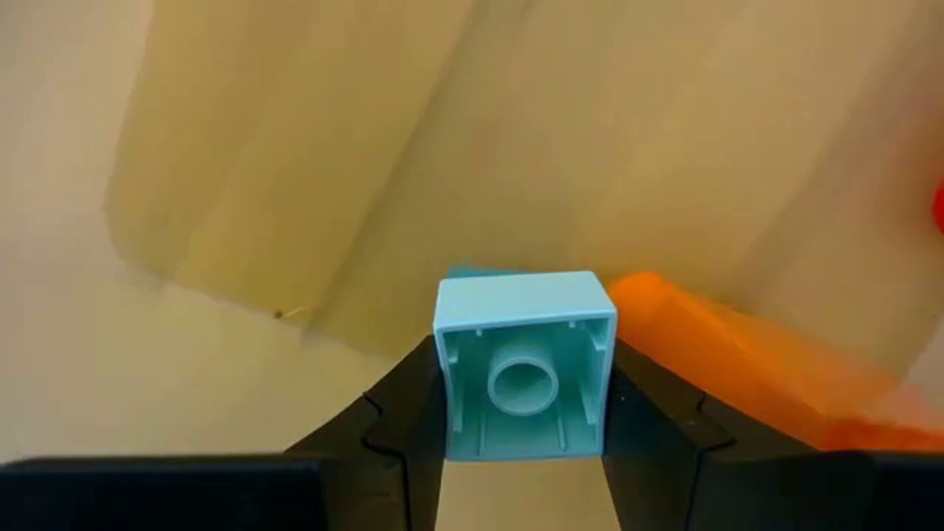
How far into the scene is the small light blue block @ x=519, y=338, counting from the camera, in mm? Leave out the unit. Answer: 92
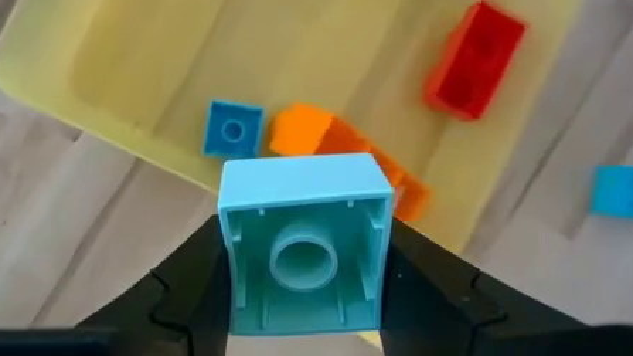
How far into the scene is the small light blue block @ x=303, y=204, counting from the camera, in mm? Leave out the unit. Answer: 91
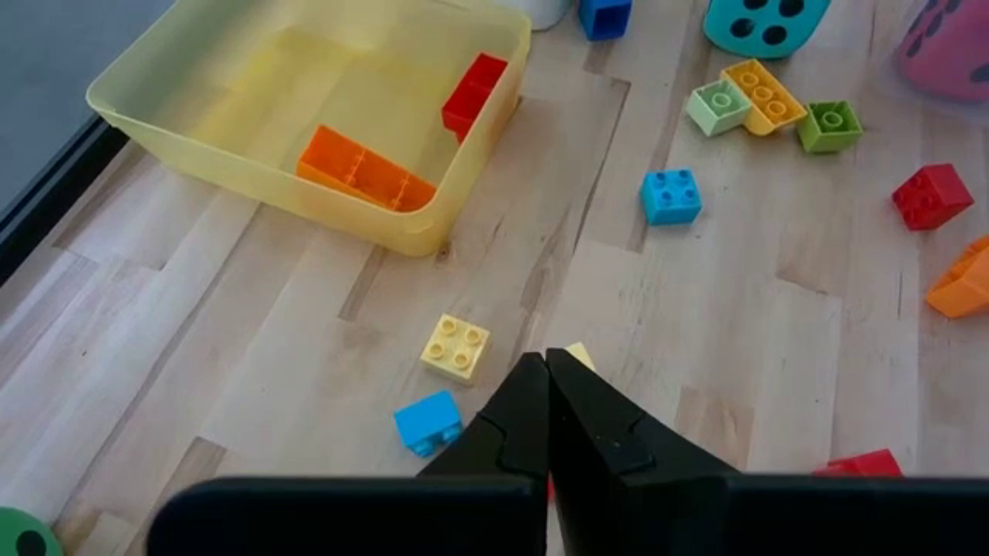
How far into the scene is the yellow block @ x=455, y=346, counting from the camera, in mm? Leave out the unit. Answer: 295
